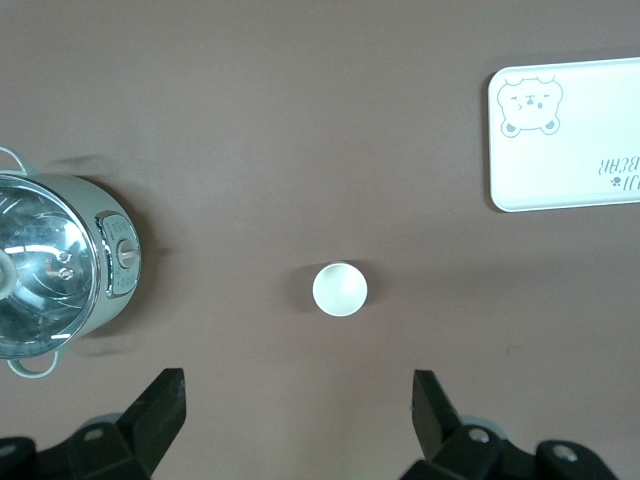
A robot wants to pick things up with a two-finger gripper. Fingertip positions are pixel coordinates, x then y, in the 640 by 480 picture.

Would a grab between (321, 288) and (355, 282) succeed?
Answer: No

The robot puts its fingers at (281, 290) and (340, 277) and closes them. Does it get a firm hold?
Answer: No

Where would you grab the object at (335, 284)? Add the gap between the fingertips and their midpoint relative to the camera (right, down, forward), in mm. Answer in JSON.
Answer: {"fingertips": [[309, 291], [367, 279]], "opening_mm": 90, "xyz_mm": [23, 62, 586]}

